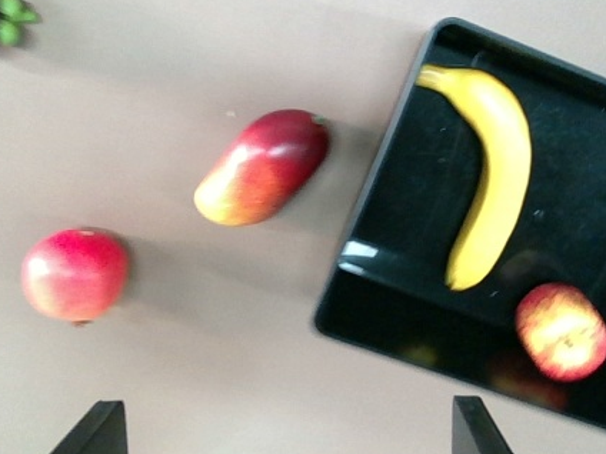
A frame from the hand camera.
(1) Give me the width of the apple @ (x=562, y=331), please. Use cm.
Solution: 6.4 cm wide.
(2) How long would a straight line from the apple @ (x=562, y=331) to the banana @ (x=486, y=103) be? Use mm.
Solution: That's roughly 196 mm.
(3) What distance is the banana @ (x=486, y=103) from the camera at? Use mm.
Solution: Its depth is about 405 mm.
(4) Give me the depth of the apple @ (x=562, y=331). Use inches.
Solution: Estimated at 17.5 in.
